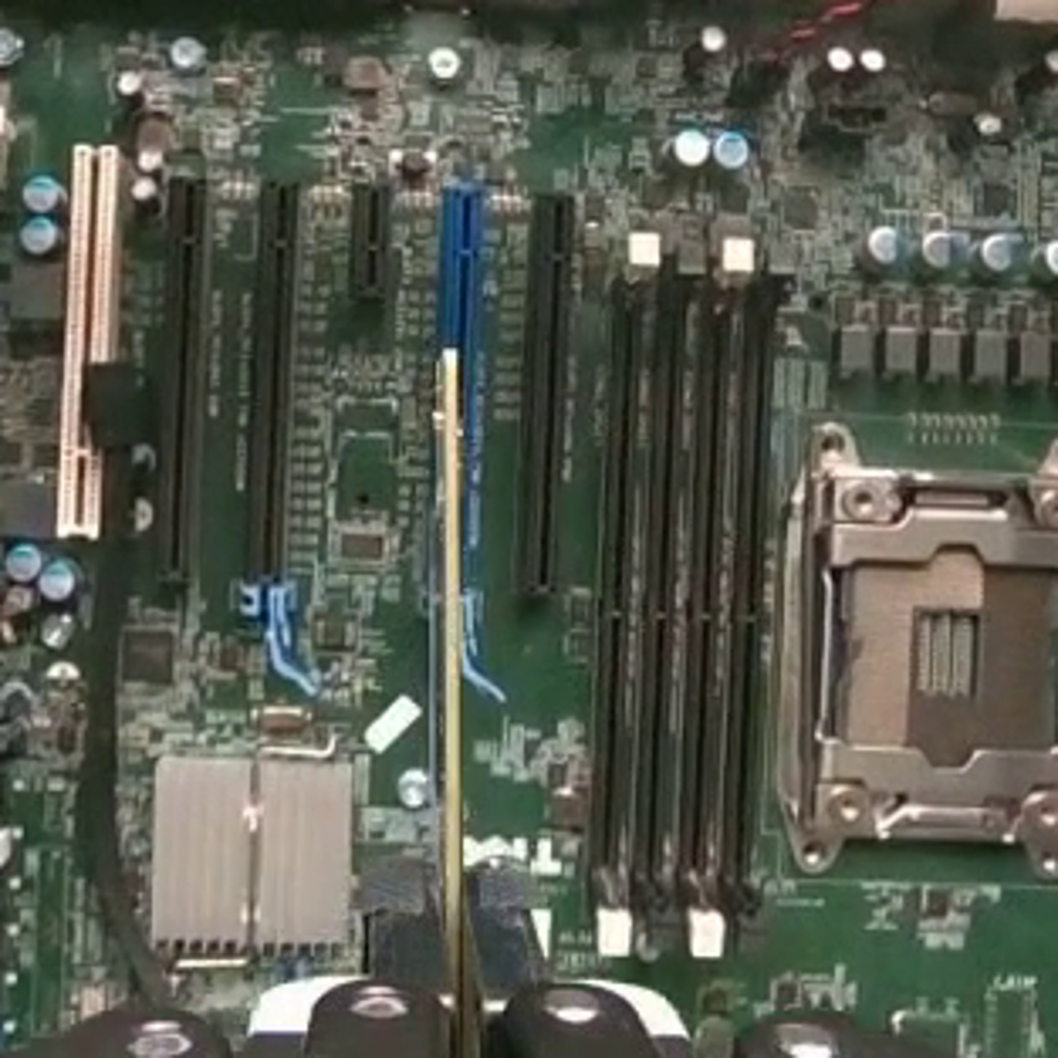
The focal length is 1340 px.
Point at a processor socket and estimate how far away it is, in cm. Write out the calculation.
Position in the image: (944, 593)
Edges: (940, 840), (951, 475)
Size in pixels = sqrt((951 - 940)^2 + (840 - 475)^2) = 365 px
Physical size: about 8.3 cm
Depth = focal length * physical size / size in pixels = 1340 * 8.3 / 365 = 30.5 cm
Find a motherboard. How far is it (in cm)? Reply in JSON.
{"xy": [867, 711], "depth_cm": 30.3}
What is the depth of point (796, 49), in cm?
30.5
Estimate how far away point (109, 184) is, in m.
0.289
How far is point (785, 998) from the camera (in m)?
0.306
